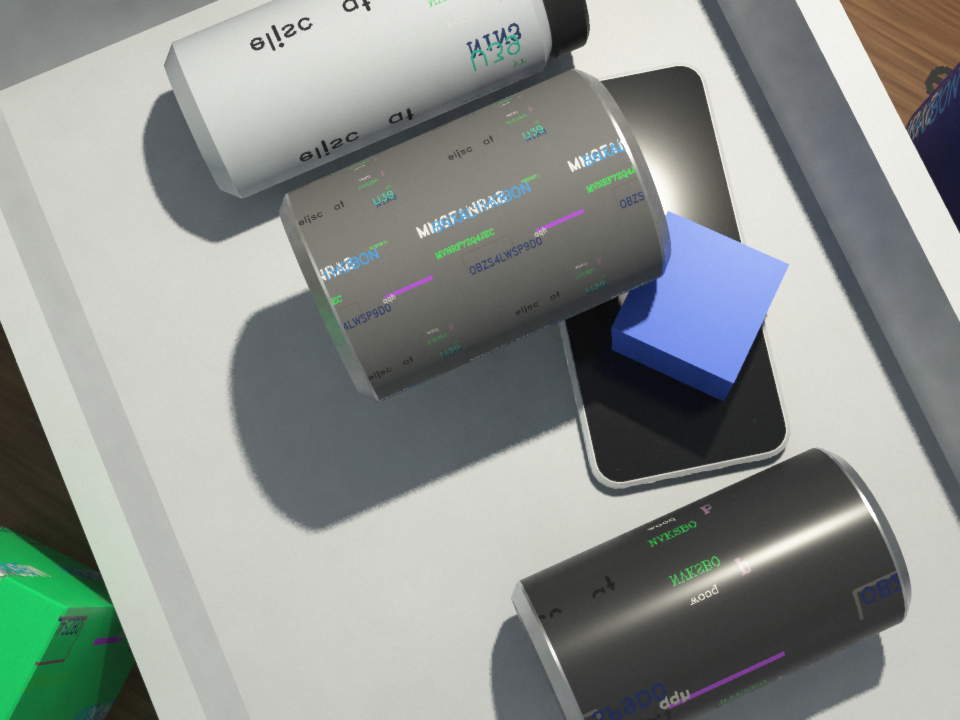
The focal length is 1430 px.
[INFO] distance from camera to the can near [717, 595]: 45.8cm.
[INFO] the cube near [699, 308] camera depth: 48.3cm.
[INFO] nearer of the point at [886, 562] and the point at [509, 422]: The point at [886, 562].
[INFO] deeper object, the point at [654, 32] vs the point at [407, 186]: The point at [654, 32].
[INFO] the can near [717, 595] to the point at [308, 407] dist: 17.0cm.
[INFO] the point at [308, 407] depth (from camera): 53.4cm.
